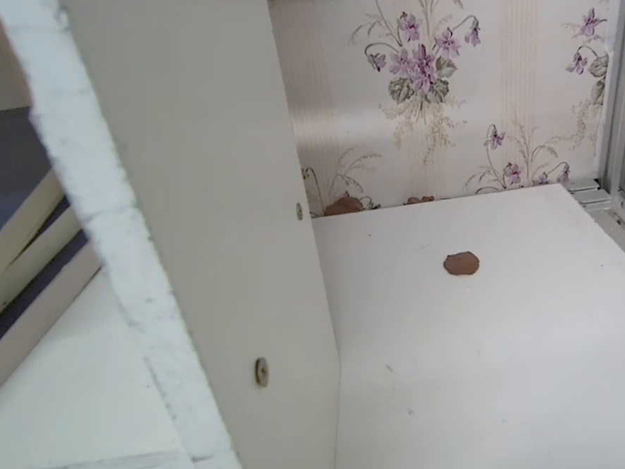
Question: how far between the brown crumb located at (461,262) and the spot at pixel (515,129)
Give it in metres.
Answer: 0.201m

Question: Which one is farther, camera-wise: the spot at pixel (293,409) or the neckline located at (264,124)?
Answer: not visible

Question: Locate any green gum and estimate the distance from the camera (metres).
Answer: not in view

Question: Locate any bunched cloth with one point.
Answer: no bunched cloth in view

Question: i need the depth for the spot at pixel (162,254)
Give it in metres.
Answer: 0.099m

